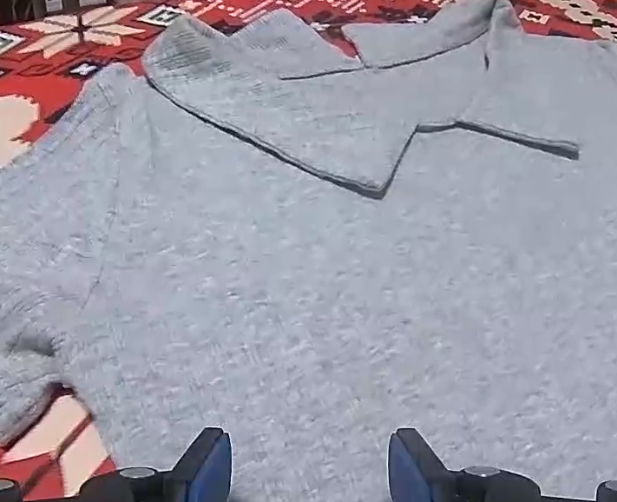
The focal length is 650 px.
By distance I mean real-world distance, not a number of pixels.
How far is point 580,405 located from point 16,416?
8.03 inches

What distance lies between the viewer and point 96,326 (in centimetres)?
23.0

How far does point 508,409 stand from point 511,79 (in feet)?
0.819

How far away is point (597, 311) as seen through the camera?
0.256m

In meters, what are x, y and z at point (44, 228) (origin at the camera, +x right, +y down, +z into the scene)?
(-0.118, -0.011, 0.273)

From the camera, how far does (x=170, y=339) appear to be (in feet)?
0.763

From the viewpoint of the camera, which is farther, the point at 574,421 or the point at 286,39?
the point at 286,39

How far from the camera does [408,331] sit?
9.61 inches

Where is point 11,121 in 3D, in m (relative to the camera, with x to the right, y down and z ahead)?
(-0.175, -0.079, 0.349)

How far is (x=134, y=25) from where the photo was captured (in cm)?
45.2

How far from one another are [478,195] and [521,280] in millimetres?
59

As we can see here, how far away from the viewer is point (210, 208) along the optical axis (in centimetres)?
29.2

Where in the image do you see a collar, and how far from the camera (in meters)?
(351,144), 0.329 meters

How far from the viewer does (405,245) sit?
280 millimetres

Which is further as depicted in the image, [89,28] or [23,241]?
[89,28]

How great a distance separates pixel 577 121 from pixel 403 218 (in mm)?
158

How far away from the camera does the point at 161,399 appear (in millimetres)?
212

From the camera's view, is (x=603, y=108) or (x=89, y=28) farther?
(x=89, y=28)
